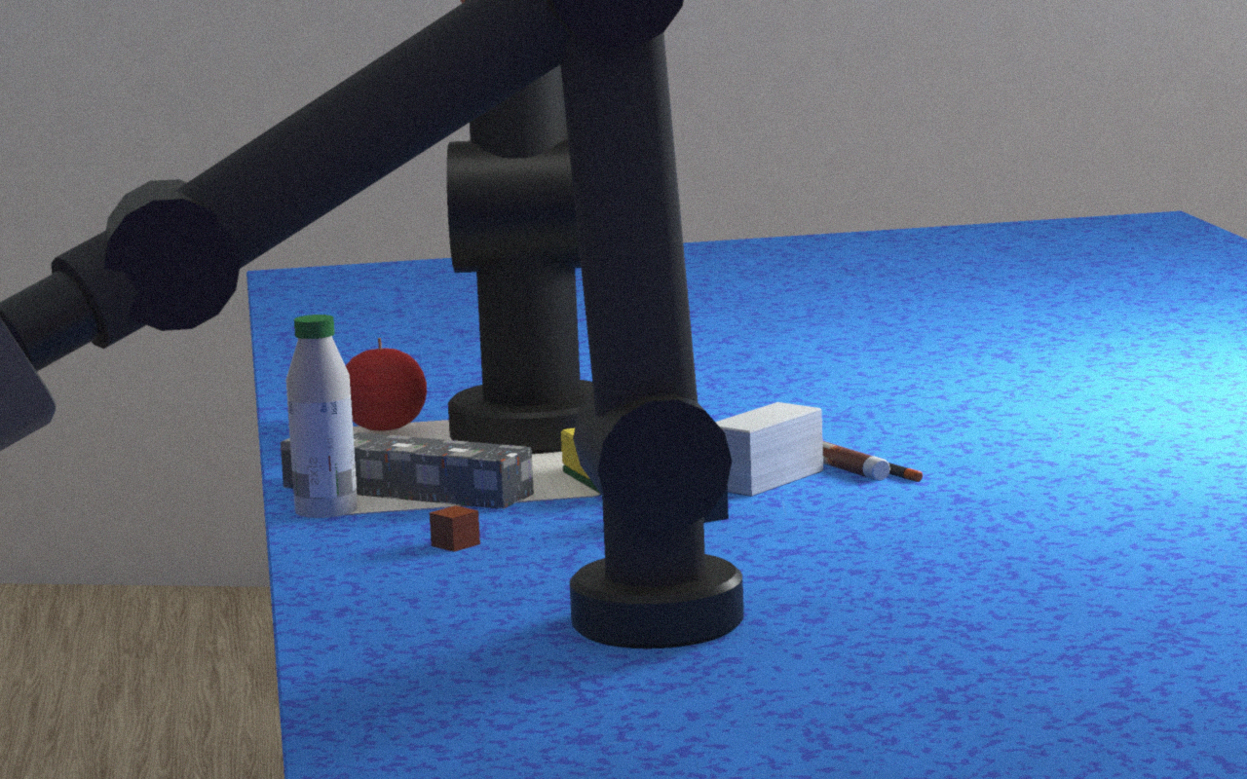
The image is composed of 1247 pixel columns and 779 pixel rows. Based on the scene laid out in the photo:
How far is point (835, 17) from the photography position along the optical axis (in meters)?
4.615

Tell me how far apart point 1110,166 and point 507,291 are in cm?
247.0

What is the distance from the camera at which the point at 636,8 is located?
1700mm

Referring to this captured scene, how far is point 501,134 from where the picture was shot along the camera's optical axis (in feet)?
7.500

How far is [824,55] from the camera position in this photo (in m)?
4.632

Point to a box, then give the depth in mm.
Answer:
(435, 470), 2153 mm

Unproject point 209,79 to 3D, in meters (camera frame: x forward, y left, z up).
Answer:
(4.834, 0.714, 0.536)

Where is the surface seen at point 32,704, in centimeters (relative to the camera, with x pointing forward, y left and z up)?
(442.5, 93.4, -49.8)

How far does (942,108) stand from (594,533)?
2676 millimetres

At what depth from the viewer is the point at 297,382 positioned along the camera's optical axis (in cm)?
211.1

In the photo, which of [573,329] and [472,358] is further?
[472,358]

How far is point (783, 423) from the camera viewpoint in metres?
2.162

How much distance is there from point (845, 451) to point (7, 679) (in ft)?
8.747

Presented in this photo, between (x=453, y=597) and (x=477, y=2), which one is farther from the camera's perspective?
(x=453, y=597)

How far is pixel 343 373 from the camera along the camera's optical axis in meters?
2.121

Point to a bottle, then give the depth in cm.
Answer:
(321, 423), 211.4 cm

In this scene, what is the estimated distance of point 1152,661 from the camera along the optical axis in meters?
1.715

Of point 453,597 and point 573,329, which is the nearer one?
point 453,597

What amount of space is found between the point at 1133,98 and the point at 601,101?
9.739 feet
